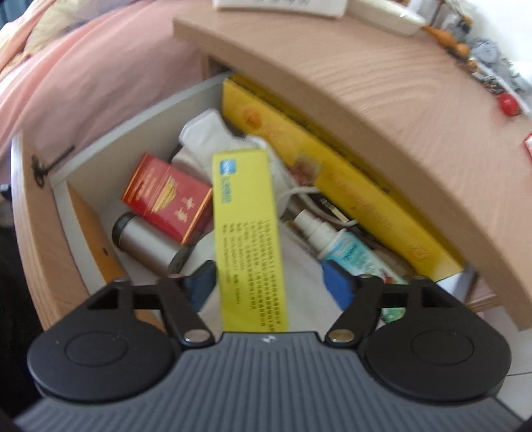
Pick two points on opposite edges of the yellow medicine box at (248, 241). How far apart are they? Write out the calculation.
Actual size ≈ 3.9 cm
Edge pixels: (215, 245), (278, 239)
Apparent size = √((278 - 215)² + (245 - 239)²) = 63 px
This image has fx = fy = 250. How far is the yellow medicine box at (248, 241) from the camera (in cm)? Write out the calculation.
Depth = focal length · actual size / apparent size = 250 · 3.9 / 63 = 15.5 cm
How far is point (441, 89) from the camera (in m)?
0.176
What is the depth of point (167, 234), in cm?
18.2
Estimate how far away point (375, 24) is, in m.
0.235
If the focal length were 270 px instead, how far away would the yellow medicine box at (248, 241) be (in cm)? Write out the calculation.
Depth = focal length · actual size / apparent size = 270 · 3.9 / 63 = 16.7 cm
